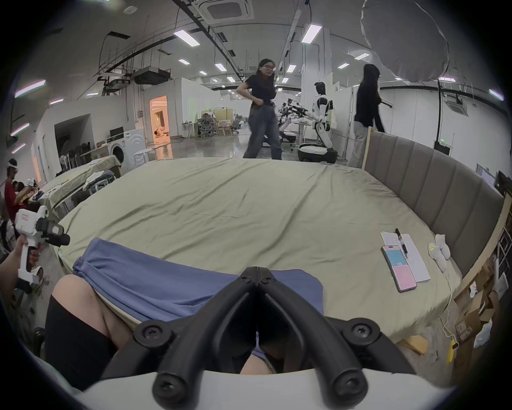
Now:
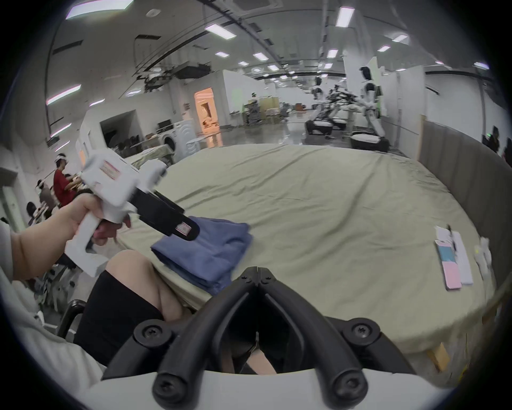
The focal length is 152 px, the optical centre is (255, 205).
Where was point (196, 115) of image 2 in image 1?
[149, 123]
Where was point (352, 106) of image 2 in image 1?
[302, 120]
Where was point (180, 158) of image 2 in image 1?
[126, 171]
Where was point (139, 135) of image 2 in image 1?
[90, 143]
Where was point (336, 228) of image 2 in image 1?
[272, 245]
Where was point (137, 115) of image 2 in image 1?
[91, 120]
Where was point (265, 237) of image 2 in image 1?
[197, 259]
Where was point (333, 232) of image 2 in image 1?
[268, 249]
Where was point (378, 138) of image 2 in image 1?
[326, 149]
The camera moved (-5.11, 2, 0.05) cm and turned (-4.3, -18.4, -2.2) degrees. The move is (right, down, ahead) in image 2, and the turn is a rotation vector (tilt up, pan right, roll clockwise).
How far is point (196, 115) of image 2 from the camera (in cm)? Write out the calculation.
In image 1: (149, 123)
Lens distortion: too large to triangulate
Depth: about 684.0 cm
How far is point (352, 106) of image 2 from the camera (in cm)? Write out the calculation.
In image 1: (302, 120)
Lens distortion: too large to triangulate
Depth: about 271.3 cm
